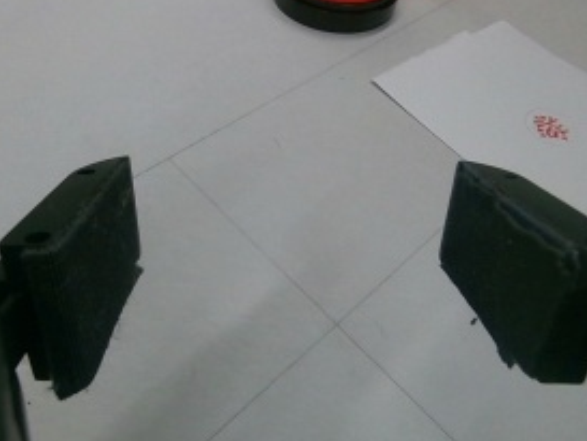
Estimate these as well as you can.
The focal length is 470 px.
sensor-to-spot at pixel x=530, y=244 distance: 8.3 cm
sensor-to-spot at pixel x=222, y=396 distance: 13.5 cm
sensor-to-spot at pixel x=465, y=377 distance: 14.9 cm
